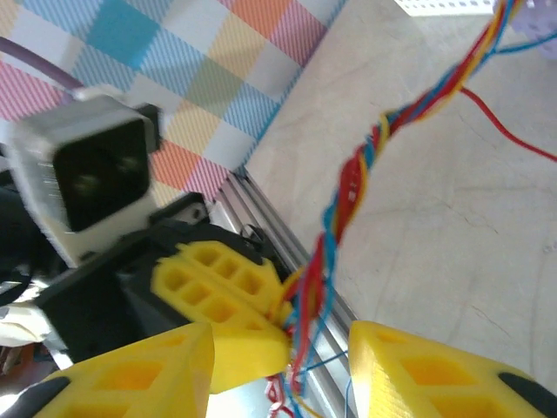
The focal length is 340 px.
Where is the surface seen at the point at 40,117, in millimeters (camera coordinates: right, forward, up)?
(-82, 119, 32)

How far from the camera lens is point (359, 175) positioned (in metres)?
0.137

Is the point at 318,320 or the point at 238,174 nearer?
the point at 318,320

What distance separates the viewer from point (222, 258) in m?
0.153

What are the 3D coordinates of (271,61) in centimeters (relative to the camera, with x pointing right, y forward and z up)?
(-0.7, 66.9, 29.2)

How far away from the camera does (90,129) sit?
0.391 feet

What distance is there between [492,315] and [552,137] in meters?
0.156

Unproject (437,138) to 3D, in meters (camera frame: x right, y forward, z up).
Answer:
(0.176, 0.368, 0.078)

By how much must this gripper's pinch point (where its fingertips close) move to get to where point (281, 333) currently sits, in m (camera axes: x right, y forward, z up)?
(0.001, 0.036, -0.011)

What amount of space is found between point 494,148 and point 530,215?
0.074 meters

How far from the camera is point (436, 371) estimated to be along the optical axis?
0.071 meters

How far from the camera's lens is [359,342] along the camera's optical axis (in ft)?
0.262

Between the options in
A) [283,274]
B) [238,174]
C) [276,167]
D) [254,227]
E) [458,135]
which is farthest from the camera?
[238,174]

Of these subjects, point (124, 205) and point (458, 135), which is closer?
point (124, 205)

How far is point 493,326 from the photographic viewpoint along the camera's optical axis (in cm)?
26.8

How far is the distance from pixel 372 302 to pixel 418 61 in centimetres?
30.2

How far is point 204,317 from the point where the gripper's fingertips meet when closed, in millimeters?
46

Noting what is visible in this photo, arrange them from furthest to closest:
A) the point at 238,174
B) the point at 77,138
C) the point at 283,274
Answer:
1. the point at 238,174
2. the point at 283,274
3. the point at 77,138

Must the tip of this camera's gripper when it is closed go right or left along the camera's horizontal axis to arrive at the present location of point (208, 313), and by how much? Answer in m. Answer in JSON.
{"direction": "left", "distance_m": 0.027}

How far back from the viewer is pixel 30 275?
7.55 inches

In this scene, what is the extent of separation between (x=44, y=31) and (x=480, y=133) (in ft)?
2.030

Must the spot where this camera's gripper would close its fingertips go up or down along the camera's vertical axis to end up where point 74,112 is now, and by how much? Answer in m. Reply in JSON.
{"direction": "up", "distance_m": 0.071}

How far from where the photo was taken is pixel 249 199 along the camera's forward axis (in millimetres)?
645

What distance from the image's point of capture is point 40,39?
523mm

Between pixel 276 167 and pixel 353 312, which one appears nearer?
pixel 353 312

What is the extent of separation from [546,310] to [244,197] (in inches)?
19.66
